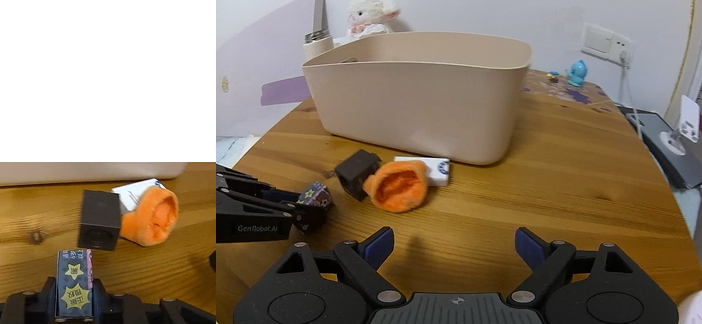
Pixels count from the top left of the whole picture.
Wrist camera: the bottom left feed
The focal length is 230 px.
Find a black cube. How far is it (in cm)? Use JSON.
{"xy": [99, 224], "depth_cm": 17.1}
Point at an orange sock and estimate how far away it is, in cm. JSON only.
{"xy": [154, 221], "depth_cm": 19.4}
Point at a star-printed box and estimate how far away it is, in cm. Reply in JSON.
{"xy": [74, 286], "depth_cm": 13.8}
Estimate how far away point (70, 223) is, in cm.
21.0
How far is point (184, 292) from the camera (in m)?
0.171
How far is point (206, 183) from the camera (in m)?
0.270
